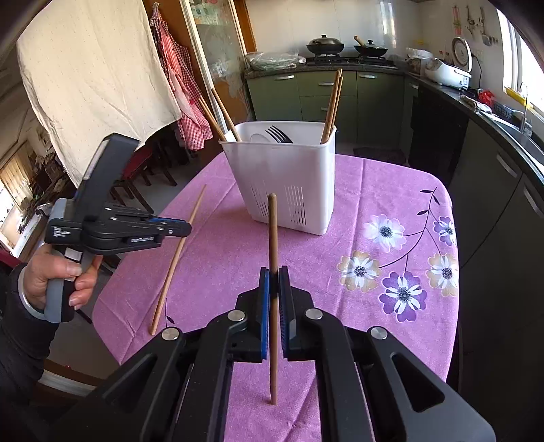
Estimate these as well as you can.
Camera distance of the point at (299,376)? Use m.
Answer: 0.193 metres.
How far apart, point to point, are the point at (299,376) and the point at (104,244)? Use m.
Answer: 0.241 metres.
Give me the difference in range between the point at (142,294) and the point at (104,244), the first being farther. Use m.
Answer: 0.169 metres.
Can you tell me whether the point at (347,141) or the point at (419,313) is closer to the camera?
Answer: The point at (419,313).
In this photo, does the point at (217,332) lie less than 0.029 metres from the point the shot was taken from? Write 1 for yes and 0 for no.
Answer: 0
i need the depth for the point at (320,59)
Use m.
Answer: 1.353 metres.
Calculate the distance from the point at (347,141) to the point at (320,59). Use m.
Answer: 0.802 metres.
